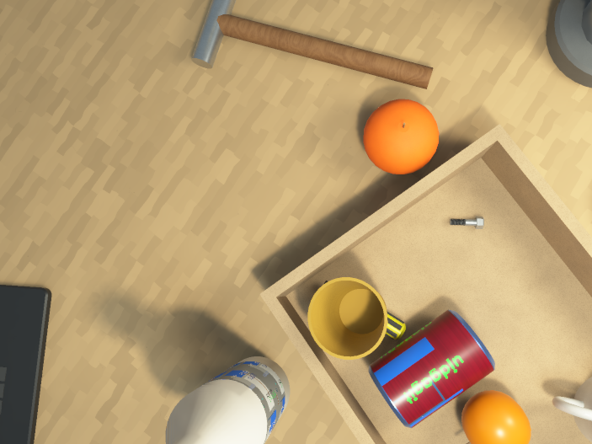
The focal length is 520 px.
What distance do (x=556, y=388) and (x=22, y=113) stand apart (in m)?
0.717

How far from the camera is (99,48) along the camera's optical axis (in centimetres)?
67.3

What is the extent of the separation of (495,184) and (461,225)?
6.3cm

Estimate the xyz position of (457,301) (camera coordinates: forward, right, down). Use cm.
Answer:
(57.9, 18.1, 8.8)

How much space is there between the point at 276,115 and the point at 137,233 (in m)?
0.222

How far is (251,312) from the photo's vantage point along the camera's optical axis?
608mm

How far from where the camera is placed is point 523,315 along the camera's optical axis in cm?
56.8

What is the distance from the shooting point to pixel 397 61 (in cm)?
59.8

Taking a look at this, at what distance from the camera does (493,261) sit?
579 mm

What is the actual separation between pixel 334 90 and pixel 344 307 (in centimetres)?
26.0

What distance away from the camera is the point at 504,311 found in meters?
0.571

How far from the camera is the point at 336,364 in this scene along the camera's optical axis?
58.6 centimetres

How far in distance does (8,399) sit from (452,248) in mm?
545

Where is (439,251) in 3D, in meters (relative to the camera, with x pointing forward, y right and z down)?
(0.588, 0.163, 0.033)

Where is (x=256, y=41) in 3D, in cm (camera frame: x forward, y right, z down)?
(63.1, -4.8, -21.8)

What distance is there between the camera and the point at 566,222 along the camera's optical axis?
506mm

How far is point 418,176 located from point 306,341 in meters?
0.232

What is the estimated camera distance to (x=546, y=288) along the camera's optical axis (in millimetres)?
569
